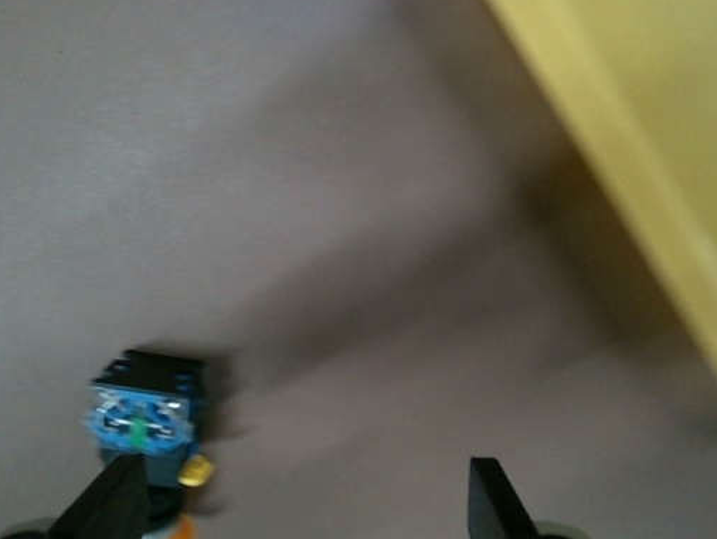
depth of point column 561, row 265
Estimated at 0.199 metres.
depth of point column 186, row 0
Estimated at 0.177 metres.
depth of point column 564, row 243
Estimated at 0.196 metres.
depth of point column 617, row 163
Estimated at 0.160 metres.
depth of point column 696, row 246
Estimated at 0.164 metres.
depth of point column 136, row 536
Estimated at 0.142 metres.
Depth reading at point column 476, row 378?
About 0.213 metres from the camera.
